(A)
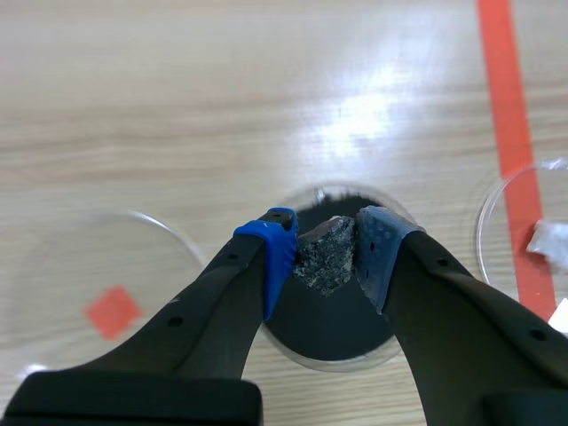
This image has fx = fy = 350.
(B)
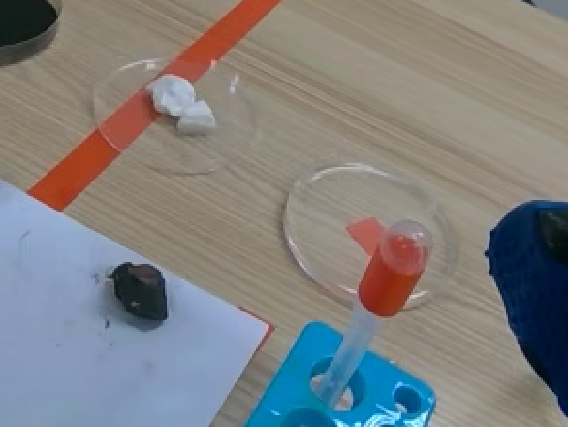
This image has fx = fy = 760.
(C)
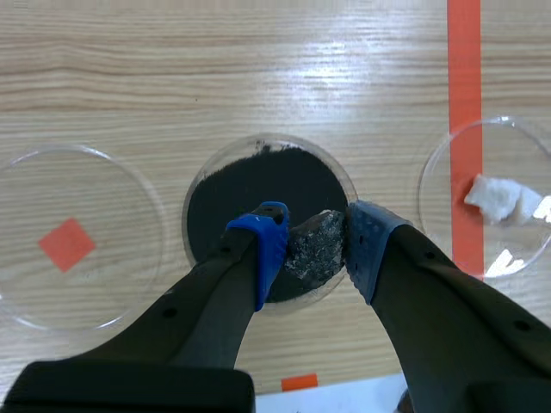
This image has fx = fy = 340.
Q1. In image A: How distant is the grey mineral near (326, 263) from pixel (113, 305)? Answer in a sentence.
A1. Pixel (113, 305) and the grey mineral near (326, 263) sit about 11.2 centimeters from each other.

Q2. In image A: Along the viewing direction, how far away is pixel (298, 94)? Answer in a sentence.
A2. The picture puts pixel (298, 94) at a depth of 19.7 centimeters.

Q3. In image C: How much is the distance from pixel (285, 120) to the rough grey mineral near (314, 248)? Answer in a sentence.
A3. The 3D distance between pixel (285, 120) and the rough grey mineral near (314, 248) comes to 8.2 centimeters.

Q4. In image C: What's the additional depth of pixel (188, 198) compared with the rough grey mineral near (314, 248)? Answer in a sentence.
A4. The range offset of pixel (188, 198) beyond the rough grey mineral near (314, 248) is 4.0 centimeters.

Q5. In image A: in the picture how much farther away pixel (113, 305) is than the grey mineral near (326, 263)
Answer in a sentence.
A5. Along the viewing axis, pixel (113, 305) lies beyond the grey mineral near (326, 263) by 3.3 centimeters.

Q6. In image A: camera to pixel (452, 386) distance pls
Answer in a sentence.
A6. Pixel (452, 386) lies at roughly 8.8 centimeters from the camera.

